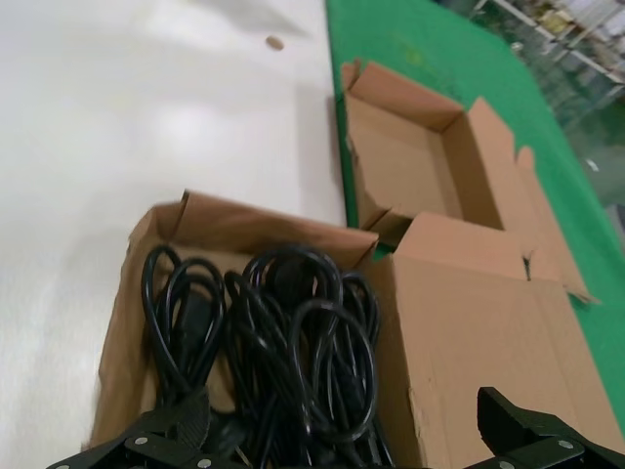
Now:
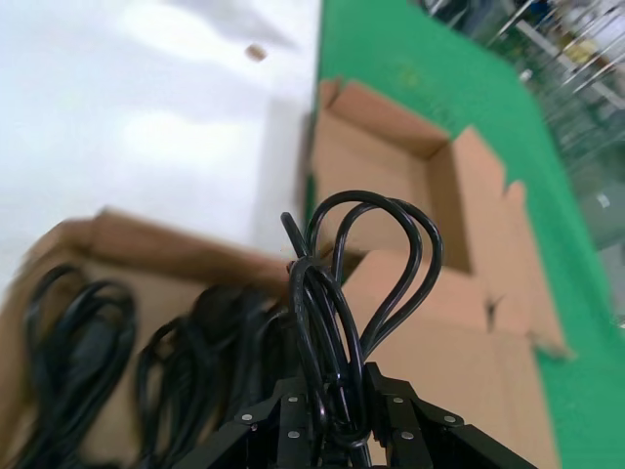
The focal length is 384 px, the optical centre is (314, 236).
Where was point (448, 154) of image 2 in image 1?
[464, 125]
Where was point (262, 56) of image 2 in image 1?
[280, 46]
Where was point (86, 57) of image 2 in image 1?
[127, 58]
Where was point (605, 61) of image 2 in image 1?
[582, 29]
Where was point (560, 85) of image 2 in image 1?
[540, 55]
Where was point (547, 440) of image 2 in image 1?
[592, 371]
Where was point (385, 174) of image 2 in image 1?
[408, 148]
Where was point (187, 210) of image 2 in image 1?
[243, 193]
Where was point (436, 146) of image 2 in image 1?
[450, 118]
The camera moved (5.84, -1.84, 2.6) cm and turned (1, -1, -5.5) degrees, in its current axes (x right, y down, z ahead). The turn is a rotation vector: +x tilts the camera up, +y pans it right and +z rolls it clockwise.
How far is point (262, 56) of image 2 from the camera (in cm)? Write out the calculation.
In image 1: (280, 46)
Lens distortion: small
With the camera's turn undone = (280, 46) rotated by (-1, 1, 5.5) degrees = (305, 52)
Disparity in x = 305 − 262 = 43 px
Pixels from centre = 305 − 314 = -9 px
Depth = (focal length × move right − pixels from centre × move ahead) ÷ disparity = (384 × 5.84 − (-9) × 2.6) ÷ 43 = (2242.56 − (-23.4)) ÷ 43 = 2265.96 ÷ 43 = 52.7 cm
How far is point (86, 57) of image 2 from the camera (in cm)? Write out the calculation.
In image 1: (127, 58)
Lens distortion: small
With the camera's turn undone = (127, 58) rotated by (-1, 1, 5.5) degrees = (154, 51)
Disparity in x = 154 − 86 = 68 px
Pixels from centre = 154 − 314 = -160 px
Depth = (focal length × move right − pixels from centre × move ahead) ÷ disparity = (384 × 5.84 − (-160) × 2.6) ÷ 68 = (2242.56 − (-416)) ÷ 68 = 2658.56 ÷ 68 = 39.1 cm
